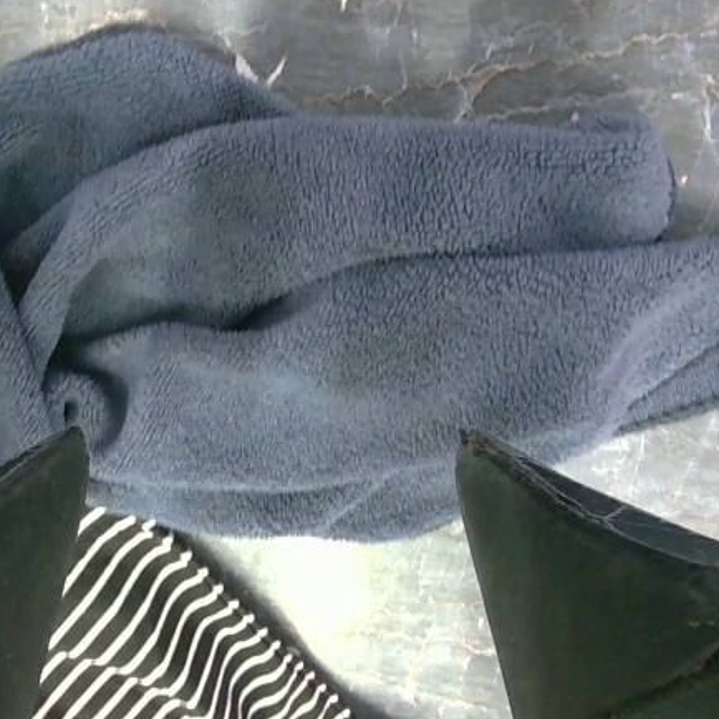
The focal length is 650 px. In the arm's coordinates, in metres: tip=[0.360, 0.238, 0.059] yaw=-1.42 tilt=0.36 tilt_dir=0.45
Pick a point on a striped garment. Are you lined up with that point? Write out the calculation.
Striped garment: at (164, 680)
Going straight down, the gripper lands at: (276, 411)
Gap right in the image ≈ -0.043 m
Gap up in the image ≈ -0.131 m
Image right, in the arm's axes = (cos(yaw), sin(yaw)) = (cos(-1.42), sin(-1.42)) = (0.150, -0.989)
Image up, in the arm's axes = (-sin(yaw), cos(yaw)) = (0.989, 0.150)
Move = gap right × image right + gap up × image up = -0.043 × (0.150, -0.989) + (-0.131) × (0.989, 0.150) = (-0.136, 0.023) m
Target = tip + move = (0.360, 0.238) + (-0.136, 0.023) = (0.224, 0.261) m
Distance to move = √((-0.136)² + 0.023²) = 0.138 m
Lined up (within 0.02 m)? 0.138 ≥ 0.02, so no
